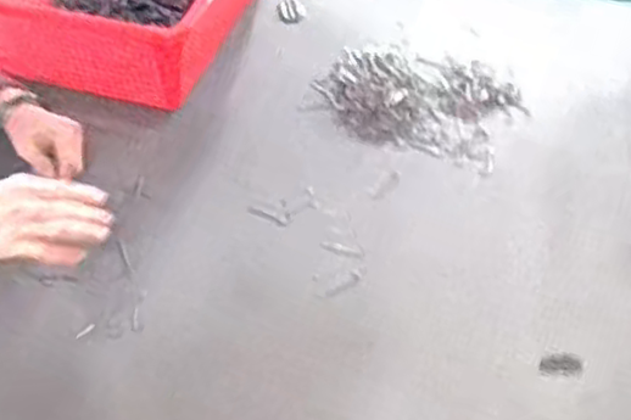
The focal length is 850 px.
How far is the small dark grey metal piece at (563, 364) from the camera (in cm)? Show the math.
Endpoints: (539, 362), (583, 366)
Real size ≈ 3.8 cm
Size in the image = √((583 - 539)² + (366 - 362)²) = 44 px
Depth = focal length · real size / size in the image = 850 · 3.8 / 44 = 73.4 cm
